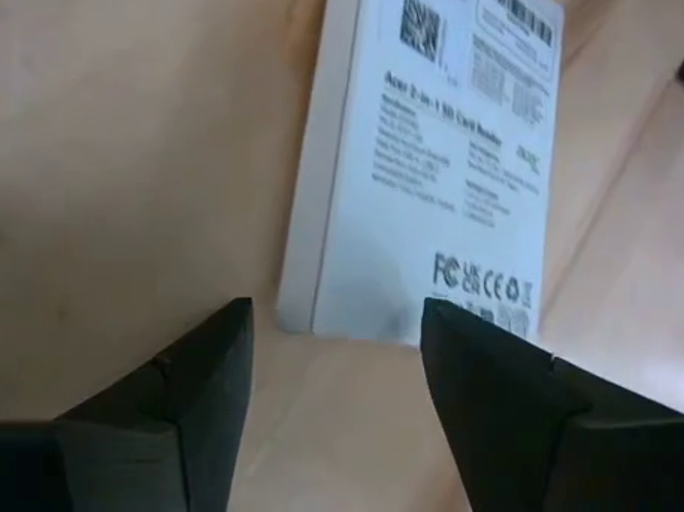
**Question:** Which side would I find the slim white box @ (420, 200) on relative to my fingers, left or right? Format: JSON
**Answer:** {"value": "right"}

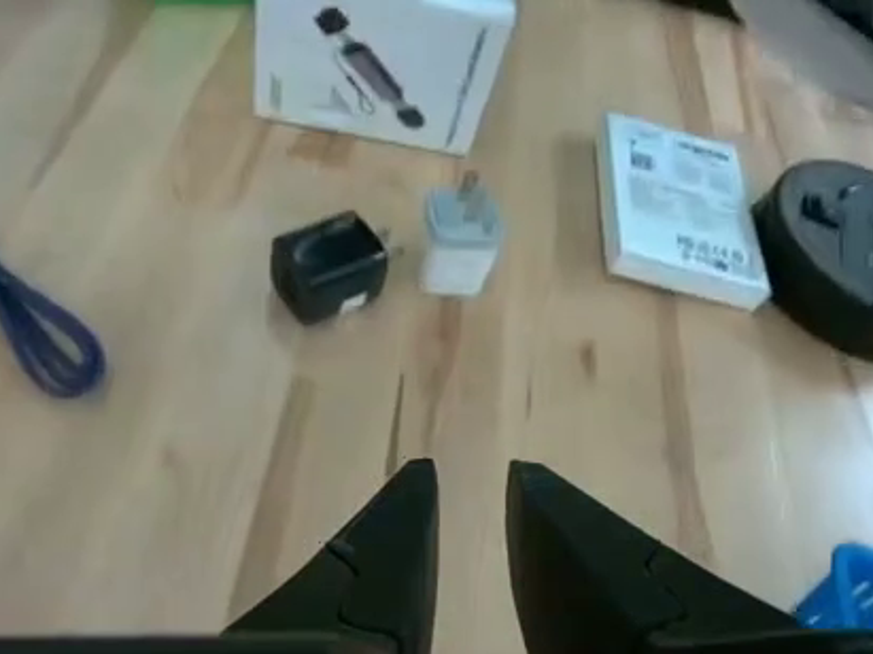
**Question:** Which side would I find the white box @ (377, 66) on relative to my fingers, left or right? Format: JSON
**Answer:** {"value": "left"}

